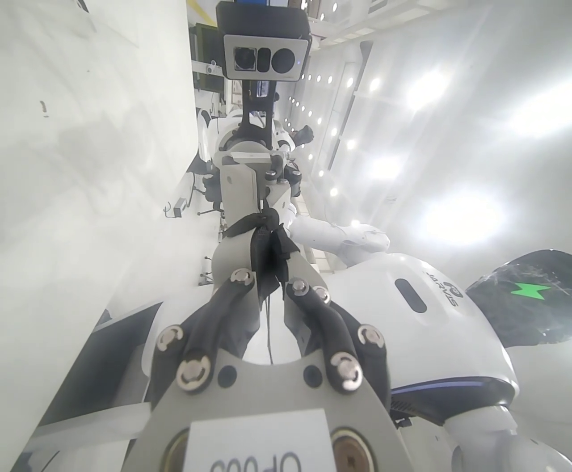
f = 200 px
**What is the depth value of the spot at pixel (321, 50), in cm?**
572

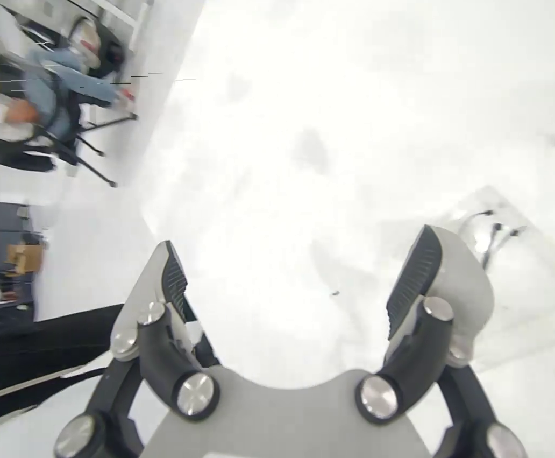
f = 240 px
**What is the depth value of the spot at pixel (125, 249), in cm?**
212

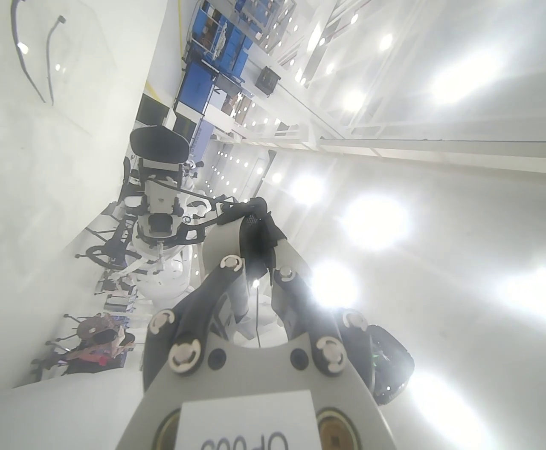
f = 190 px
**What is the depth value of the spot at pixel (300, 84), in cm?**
513

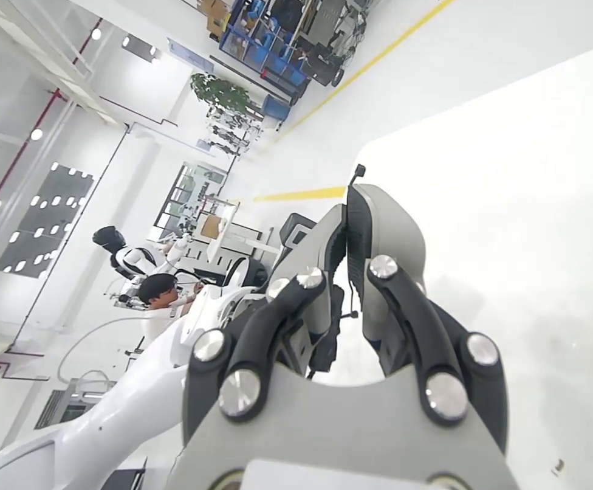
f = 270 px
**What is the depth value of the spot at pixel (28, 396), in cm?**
532

